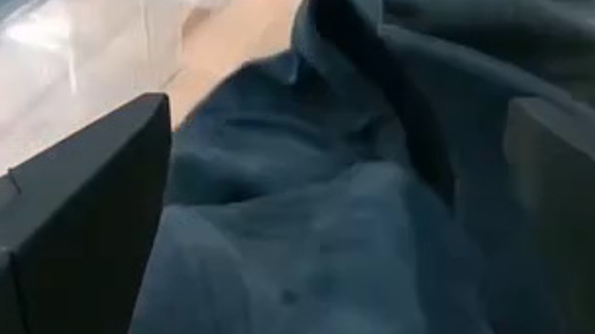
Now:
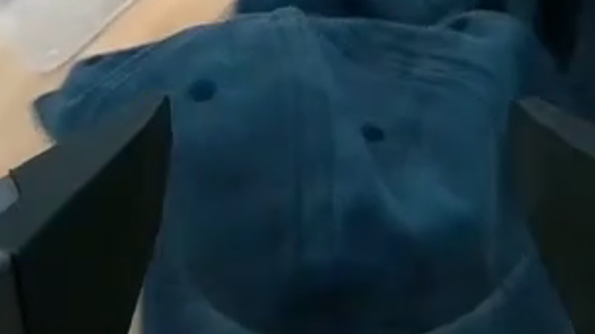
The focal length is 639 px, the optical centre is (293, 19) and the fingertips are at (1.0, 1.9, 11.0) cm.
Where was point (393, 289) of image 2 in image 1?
out of view
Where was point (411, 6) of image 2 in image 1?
[295, 182]
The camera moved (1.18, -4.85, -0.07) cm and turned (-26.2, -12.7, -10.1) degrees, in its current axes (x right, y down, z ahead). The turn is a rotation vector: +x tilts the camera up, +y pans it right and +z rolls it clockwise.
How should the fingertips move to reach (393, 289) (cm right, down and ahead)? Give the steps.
Same point in image 1: out of view, so can't triangulate
Estimated depth ≈ 19.5 cm
Right of the camera = (x - centre x) × depth / focal length = (393 - 293) × 19.5 / 639 = 3.1 cm
Down from the camera = (y - centre y) × depth / focal length = (289 - 19) × 19.5 / 639 = 8.2 cm
From the fingertips = (right, down, depth) - fingertips = (3.1, 8.2, 19.5) - (1.0, 1.9, 11.0) = (2.1, 6.3, 8.5) cm
Between the fingers? no
